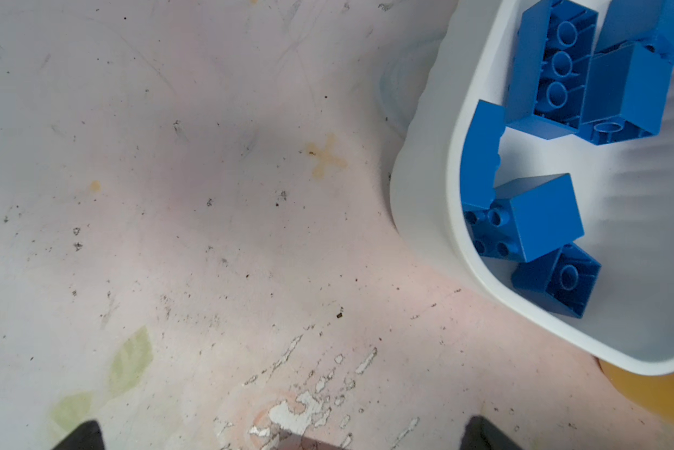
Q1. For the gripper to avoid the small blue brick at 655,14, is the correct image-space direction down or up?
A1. down

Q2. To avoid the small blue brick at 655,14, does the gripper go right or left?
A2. left

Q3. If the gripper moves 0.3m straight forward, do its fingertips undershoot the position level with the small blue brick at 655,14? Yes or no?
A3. no

